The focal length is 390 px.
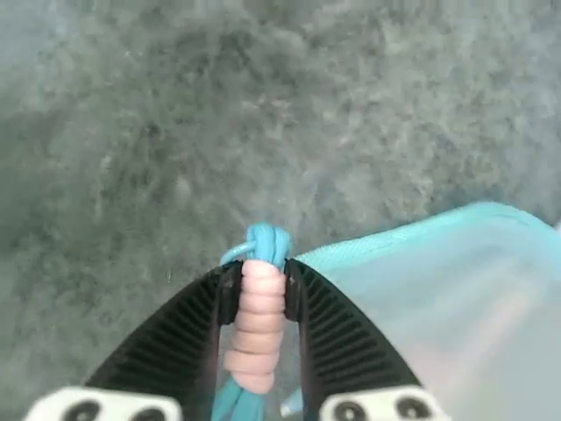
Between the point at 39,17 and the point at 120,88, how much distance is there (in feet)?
0.128

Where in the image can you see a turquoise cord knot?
(263,239)

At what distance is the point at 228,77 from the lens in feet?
0.539

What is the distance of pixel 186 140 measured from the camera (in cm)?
16.8

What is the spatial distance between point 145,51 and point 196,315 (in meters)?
0.112

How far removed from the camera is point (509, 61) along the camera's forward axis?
0.176m

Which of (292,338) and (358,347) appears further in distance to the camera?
(292,338)

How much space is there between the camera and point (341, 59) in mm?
168

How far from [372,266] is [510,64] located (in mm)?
109

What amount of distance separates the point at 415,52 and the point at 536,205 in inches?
3.71

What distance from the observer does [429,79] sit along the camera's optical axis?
0.173 metres

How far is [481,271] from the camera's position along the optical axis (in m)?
0.189

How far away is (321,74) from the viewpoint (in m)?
0.168

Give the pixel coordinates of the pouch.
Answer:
(456, 289)

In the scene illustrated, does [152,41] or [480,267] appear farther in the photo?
[480,267]

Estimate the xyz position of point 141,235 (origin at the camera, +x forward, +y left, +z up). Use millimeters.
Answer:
(175, 65, -11)

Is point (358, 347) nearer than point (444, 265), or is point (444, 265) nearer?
point (358, 347)

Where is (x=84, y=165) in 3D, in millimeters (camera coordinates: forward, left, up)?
(167, 86, 19)

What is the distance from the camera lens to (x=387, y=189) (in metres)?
0.180
